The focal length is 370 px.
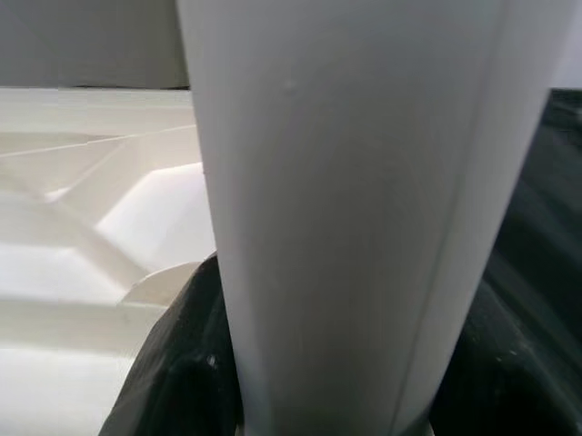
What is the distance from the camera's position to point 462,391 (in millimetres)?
58

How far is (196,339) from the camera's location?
56 mm

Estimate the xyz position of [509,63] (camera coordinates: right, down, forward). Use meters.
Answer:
(0.028, -0.020, 0.047)

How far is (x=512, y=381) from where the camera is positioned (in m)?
0.053

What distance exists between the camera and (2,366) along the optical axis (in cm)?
13.8

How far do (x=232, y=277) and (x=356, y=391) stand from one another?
0.026 metres

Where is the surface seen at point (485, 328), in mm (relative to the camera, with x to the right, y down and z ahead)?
(30, 18, 57)

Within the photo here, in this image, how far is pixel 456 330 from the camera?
57 mm

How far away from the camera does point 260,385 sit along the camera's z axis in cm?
6.0

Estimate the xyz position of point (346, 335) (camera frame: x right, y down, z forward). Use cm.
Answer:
(0.8, 1.8, 5.3)

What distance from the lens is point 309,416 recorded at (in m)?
0.059

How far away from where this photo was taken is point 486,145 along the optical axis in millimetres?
52

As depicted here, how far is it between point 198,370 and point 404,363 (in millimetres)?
31

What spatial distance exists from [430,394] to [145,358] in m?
0.047

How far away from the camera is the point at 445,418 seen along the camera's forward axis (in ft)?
0.199
